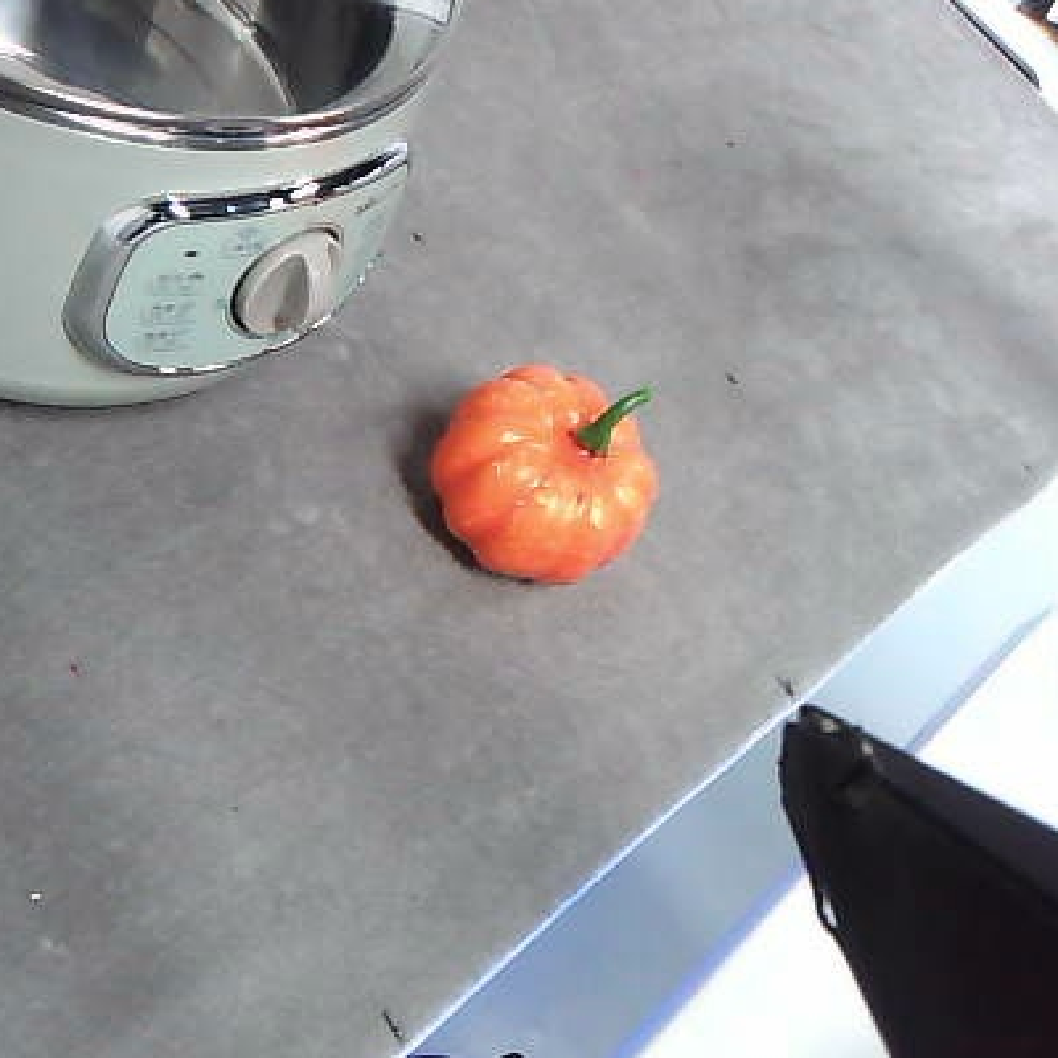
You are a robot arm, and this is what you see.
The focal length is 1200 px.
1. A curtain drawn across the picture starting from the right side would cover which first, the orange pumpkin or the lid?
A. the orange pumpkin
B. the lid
A
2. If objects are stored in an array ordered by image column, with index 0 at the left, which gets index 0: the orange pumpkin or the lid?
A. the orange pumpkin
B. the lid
B
